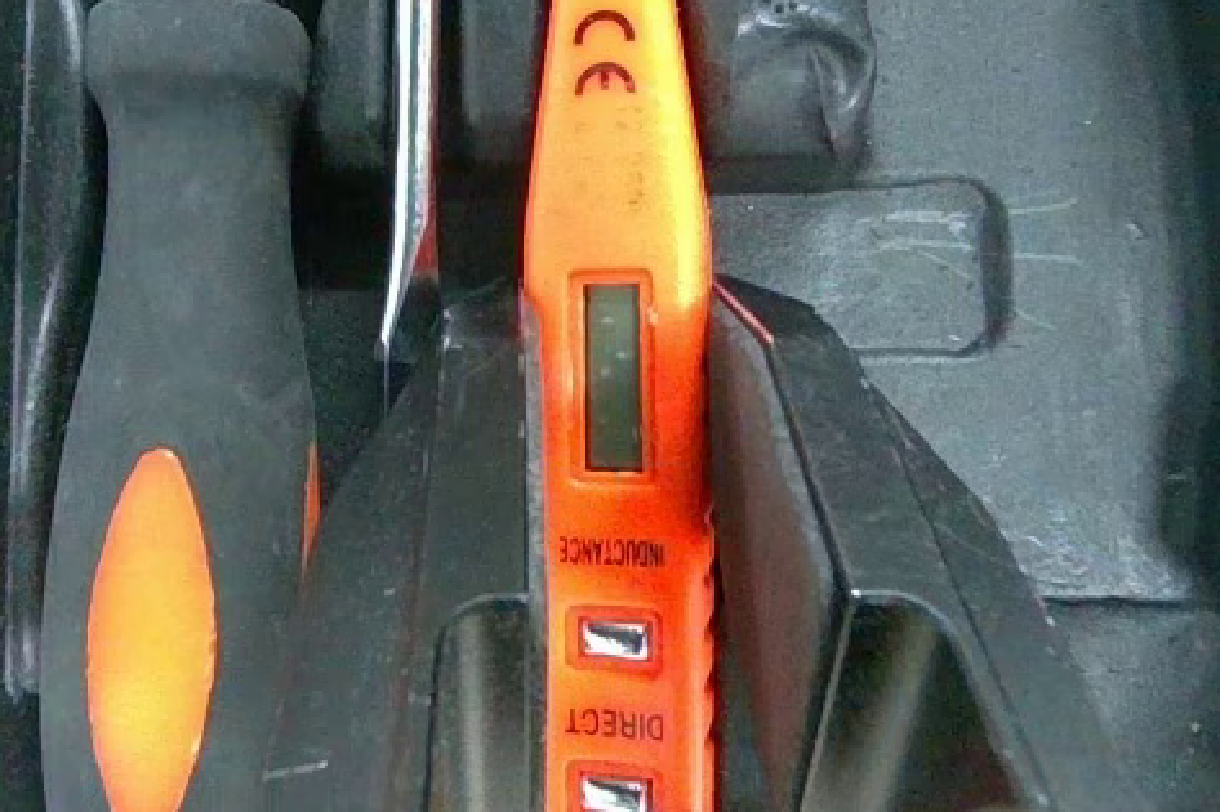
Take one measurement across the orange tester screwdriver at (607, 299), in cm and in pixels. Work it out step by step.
Real size ≈ 1.6 cm
Edges: (522, 301), (708, 298)
Size in the image = √((708 - 522)² + (301 - 298)²) = 186 px
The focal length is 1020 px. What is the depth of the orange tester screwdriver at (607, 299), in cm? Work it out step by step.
Distance = focal length · real size / size in the image = 1020 · 1.6 / 186 = 8.8 cm
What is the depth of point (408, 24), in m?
0.099
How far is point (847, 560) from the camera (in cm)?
6.1
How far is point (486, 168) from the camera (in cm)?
10.0
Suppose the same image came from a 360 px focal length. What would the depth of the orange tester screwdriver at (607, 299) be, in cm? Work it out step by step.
Distance = focal length · real size / size in the image = 360 · 1.6 / 186 = 3.1 cm
